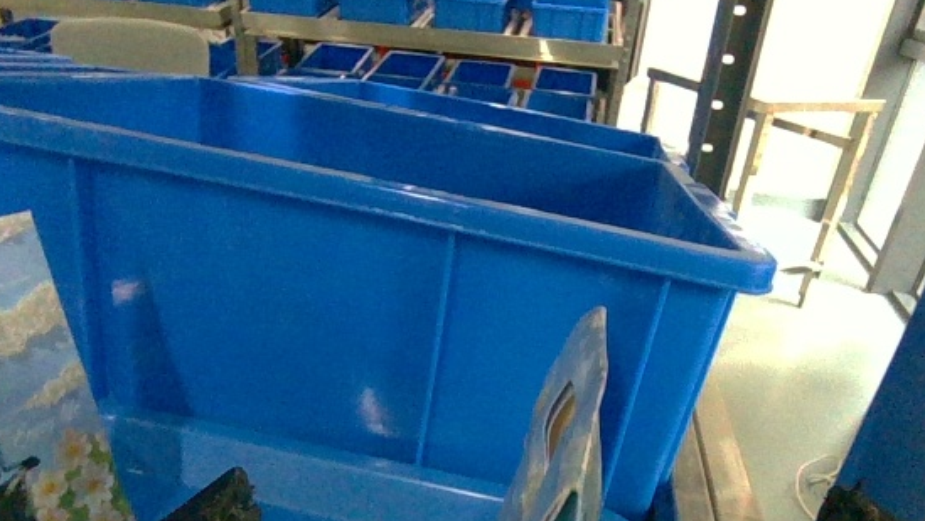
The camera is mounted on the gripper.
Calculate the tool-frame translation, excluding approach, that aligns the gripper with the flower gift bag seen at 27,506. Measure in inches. 7.7 left, then 5.0 down
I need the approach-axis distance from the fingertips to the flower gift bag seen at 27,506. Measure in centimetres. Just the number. 12.5
